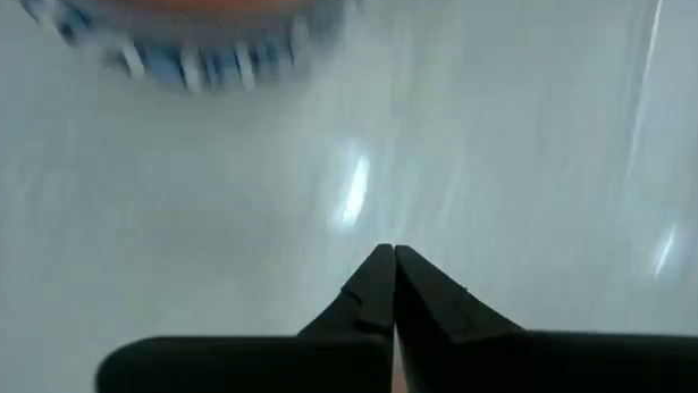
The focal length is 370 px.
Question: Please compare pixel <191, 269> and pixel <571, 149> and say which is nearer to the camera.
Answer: pixel <191, 269>

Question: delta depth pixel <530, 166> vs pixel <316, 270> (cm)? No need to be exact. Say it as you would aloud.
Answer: six centimetres

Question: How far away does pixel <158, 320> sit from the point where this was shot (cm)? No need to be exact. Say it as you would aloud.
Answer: twenty-five centimetres

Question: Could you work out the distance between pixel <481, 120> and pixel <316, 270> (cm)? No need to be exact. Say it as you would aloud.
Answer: twenty centimetres

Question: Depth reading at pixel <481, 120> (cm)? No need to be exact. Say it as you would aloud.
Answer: thirty-three centimetres

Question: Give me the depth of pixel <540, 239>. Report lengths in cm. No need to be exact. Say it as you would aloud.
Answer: thirty-five centimetres

